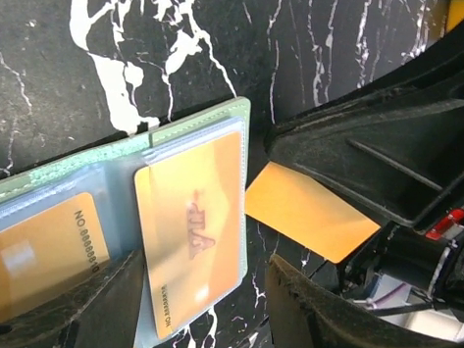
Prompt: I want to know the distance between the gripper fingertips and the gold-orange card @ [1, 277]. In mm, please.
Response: 70

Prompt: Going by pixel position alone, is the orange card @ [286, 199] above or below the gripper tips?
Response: above

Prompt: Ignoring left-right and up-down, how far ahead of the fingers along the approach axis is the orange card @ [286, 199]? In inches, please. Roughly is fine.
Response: 2

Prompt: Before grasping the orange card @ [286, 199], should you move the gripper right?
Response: yep

